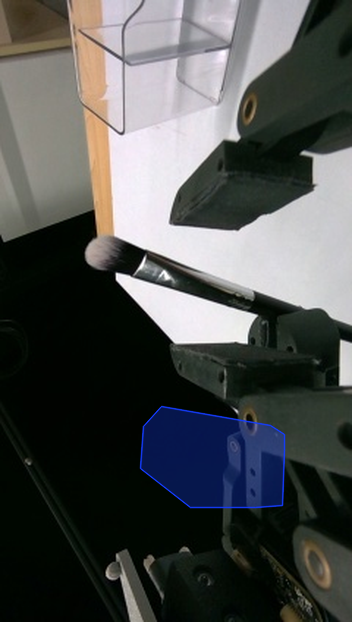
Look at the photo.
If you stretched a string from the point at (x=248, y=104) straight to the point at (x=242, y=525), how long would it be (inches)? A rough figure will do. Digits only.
6
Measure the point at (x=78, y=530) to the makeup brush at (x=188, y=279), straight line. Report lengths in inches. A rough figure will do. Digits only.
47
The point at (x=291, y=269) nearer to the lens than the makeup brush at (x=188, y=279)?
No.
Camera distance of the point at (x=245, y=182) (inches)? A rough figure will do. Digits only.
3
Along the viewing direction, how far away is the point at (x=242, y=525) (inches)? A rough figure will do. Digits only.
5
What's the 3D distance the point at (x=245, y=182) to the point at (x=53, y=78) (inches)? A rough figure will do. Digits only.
62
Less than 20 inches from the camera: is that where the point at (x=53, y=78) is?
No.
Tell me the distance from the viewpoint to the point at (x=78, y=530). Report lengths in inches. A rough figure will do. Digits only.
40
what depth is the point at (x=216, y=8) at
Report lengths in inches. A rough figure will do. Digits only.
8
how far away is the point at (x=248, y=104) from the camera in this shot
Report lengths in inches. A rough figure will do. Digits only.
3
